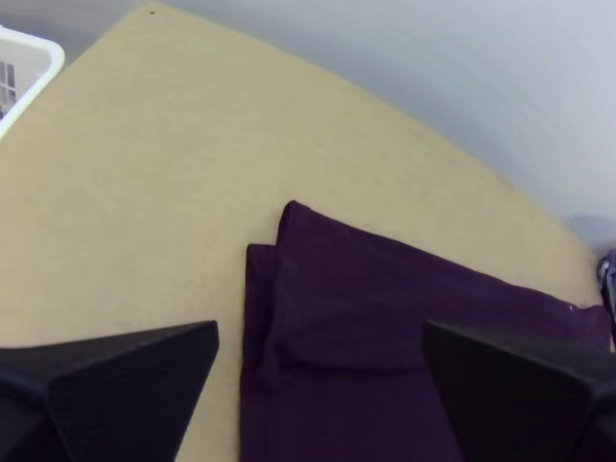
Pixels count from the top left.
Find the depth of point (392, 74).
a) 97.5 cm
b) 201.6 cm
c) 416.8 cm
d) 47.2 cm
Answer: d)
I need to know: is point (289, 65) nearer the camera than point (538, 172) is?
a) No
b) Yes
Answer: b)
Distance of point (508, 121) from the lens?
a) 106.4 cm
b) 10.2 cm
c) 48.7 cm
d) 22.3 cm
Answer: c)
